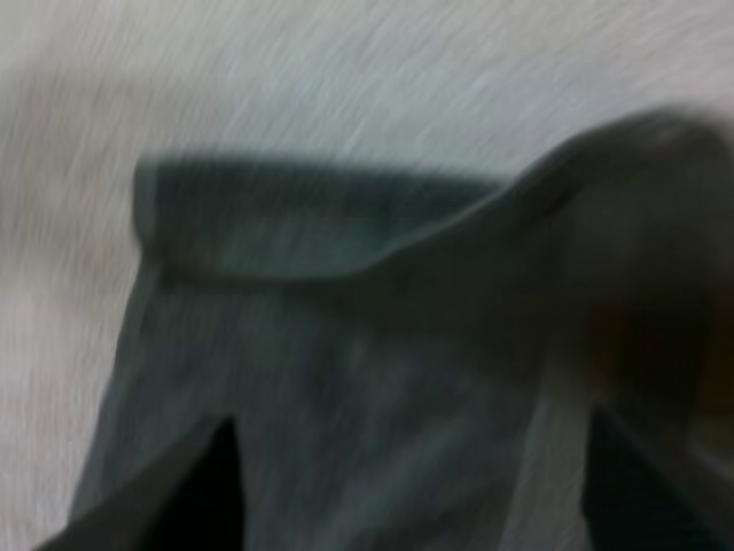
Input: what is distance of the surface at (x=604, y=38) to the camera
[A] 0.187 meters
[B] 0.121 meters
[C] 0.287 meters
[D] 0.442 meters
Output: C
Input: Depth ordering question: the surface at (x=352, y=212) in front of the surface at (x=629, y=333) relative to the camera?
[A] Yes
[B] No
Output: B
Input: Looking at this photo, what's the depth of the surface at (x=672, y=404)?
[A] 0.365 meters
[B] 0.176 meters
[C] 0.253 meters
[D] 0.527 meters
Output: C
Input: Looking at this photo, what's the depth of the surface at (x=413, y=397)?
[A] 1.657 meters
[B] 0.291 meters
[C] 0.928 meters
[D] 0.519 meters
Output: B
Input: I'd like to know the distance between the surface at (x=672, y=404) and the surface at (x=352, y=212).
[A] 0.155 meters
[B] 0.072 meters
[C] 0.332 meters
[D] 0.710 meters
Output: A
